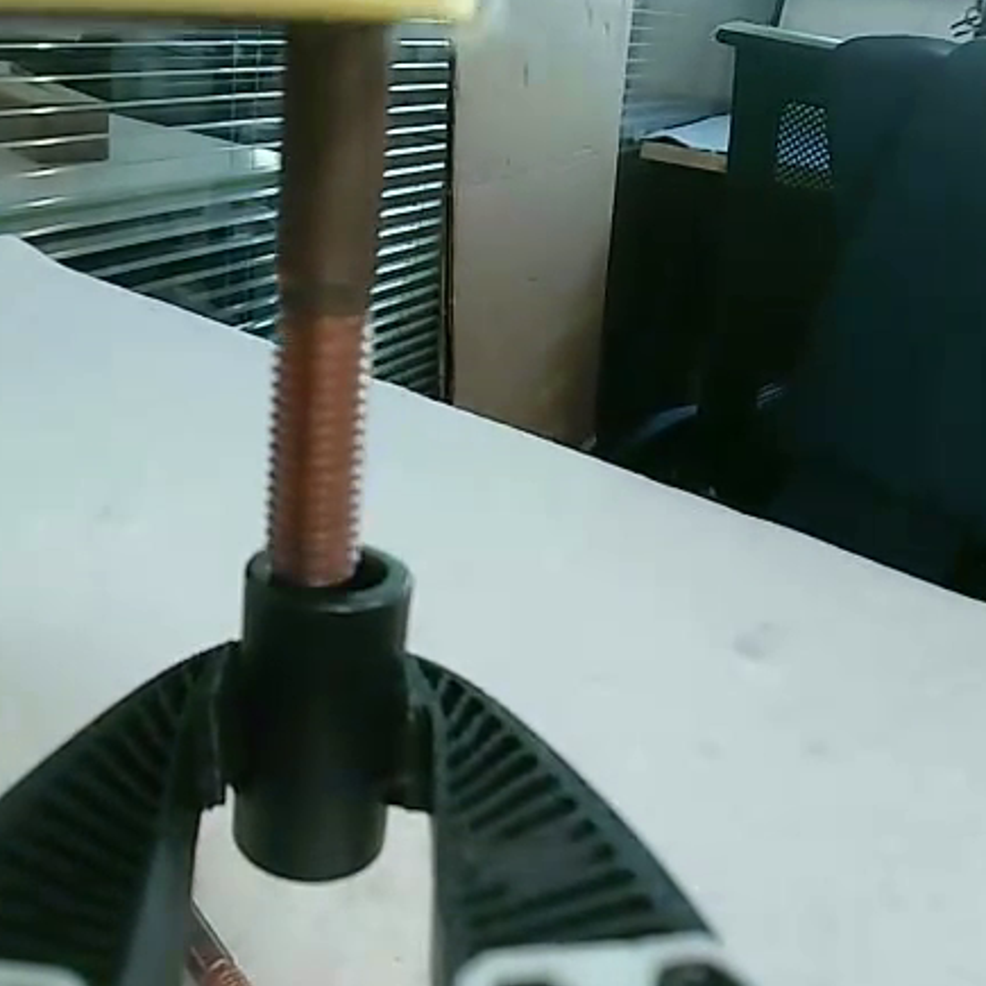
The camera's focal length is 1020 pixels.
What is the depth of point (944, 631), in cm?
41.4
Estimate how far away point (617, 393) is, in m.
1.917
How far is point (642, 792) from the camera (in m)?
0.312
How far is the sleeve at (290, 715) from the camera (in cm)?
12.6
